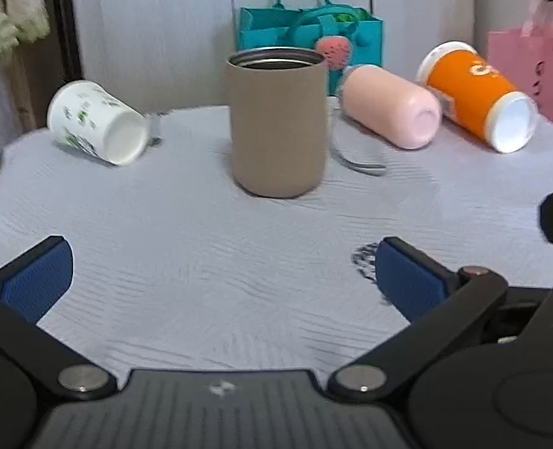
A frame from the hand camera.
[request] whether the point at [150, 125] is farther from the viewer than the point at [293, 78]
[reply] yes
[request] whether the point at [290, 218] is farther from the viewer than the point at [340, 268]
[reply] yes
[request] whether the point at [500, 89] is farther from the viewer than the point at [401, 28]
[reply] no
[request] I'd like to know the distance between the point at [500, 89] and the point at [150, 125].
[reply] 36.8 cm
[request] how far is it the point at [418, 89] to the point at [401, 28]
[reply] 82.1 cm
